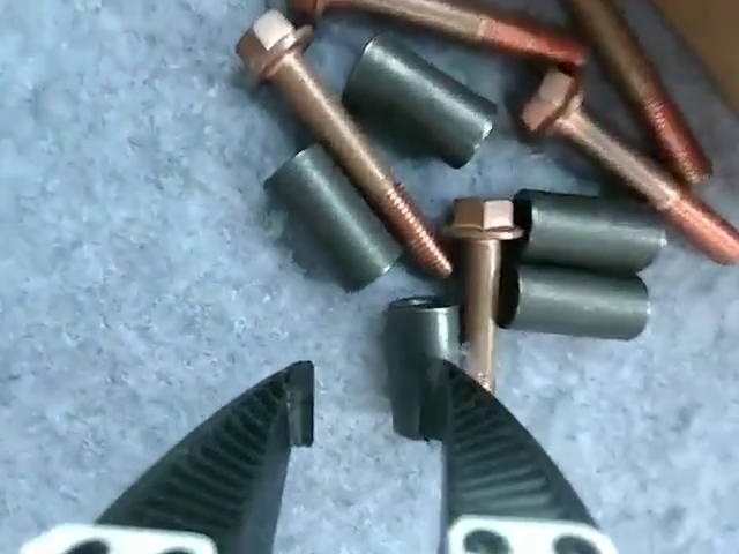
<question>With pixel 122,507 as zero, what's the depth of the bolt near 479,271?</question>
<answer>50 mm farther.</answer>
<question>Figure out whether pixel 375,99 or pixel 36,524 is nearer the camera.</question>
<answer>Going with pixel 375,99.</answer>
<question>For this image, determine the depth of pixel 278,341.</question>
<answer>The depth is 140 mm.</answer>
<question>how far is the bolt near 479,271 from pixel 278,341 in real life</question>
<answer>roughly 56 mm</answer>
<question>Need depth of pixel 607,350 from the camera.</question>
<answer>Somewhere near 147 mm.</answer>
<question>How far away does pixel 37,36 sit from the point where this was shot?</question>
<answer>125 mm, roughly.</answer>
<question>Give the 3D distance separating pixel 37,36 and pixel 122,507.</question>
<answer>I get 112 mm.</answer>
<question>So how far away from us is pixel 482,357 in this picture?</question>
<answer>135 mm.</answer>
